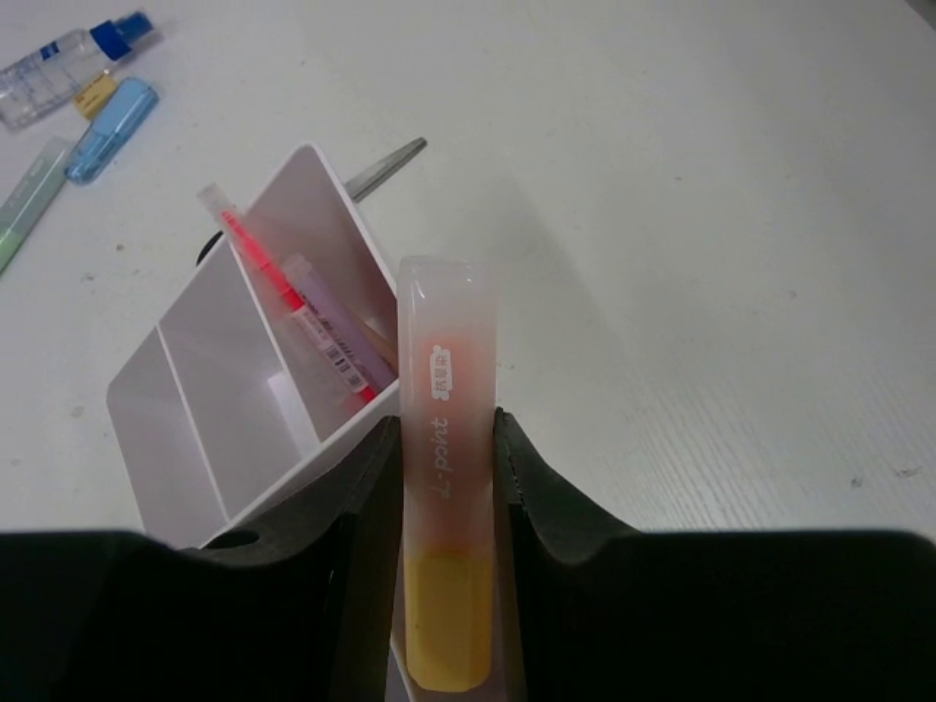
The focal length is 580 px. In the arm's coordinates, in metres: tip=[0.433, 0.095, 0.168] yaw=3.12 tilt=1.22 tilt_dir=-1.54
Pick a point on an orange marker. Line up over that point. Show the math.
Orange marker: pixel (445, 338)
Spot straight below the gripper: (450, 429)
Offset right in the picture: about 0.002 m
Offset up in the picture: about 0.018 m
Picture right, in the arm's axes = (cos(yaw), sin(yaw)) = (cos(3.12), sin(3.12)) = (-1.000, 0.022)
Picture up, in the arm's axes = (-sin(yaw), cos(yaw)) = (-0.022, -1.000)
Move = offset right * picture right + offset up * picture up = 0.002 * (-1.000, 0.022) + 0.018 * (-0.022, -1.000) = (-0.002, -0.018) m
Target = tip + move = (0.433, 0.095) + (-0.002, -0.018) = (0.431, 0.077) m
Distance to move = sqrt((-0.002)^2 + (-0.018)^2) = 0.018 m
Lined up already (within 0.02 m)? 0.018 < 0.02, so yes
